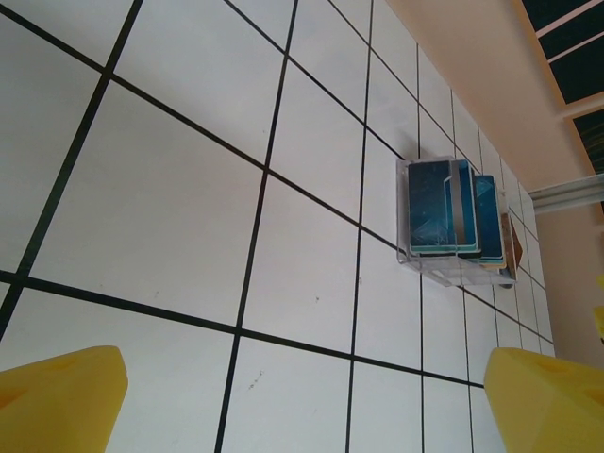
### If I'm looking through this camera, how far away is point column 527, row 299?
0.608 meters

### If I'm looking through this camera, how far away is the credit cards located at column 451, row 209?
0.332 meters

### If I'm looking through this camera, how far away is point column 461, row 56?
0.525 meters

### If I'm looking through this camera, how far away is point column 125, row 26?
0.185 meters

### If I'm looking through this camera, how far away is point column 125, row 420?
0.149 meters

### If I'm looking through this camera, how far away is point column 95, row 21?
0.174 meters

